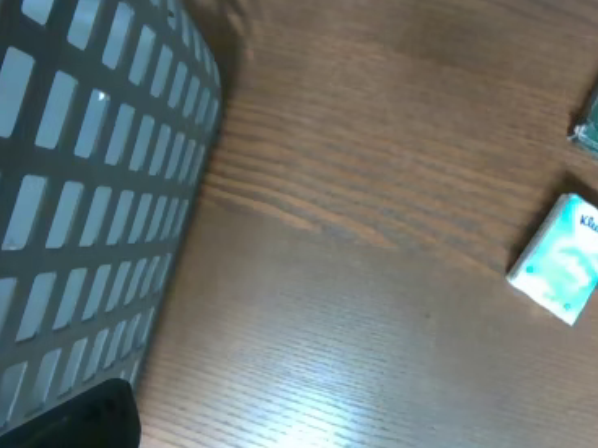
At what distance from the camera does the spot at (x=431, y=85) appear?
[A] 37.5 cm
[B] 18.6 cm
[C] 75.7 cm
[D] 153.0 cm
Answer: A
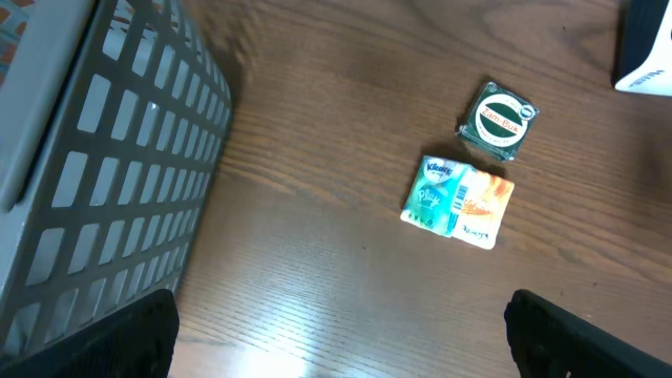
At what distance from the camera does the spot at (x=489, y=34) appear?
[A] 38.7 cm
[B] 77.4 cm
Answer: A
